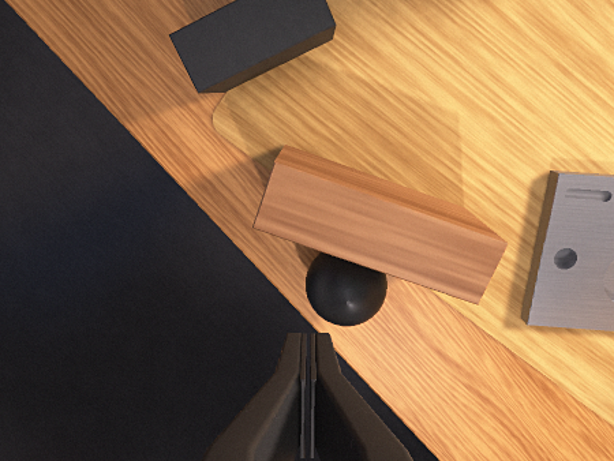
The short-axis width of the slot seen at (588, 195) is 0.8 cm.
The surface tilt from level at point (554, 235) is 1 deg.
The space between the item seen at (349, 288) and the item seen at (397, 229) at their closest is 0.6 cm.
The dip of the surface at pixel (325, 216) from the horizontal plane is 0 deg.
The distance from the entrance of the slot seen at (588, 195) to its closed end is 0.3 cm.
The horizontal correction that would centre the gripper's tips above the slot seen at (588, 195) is 18.8 cm.
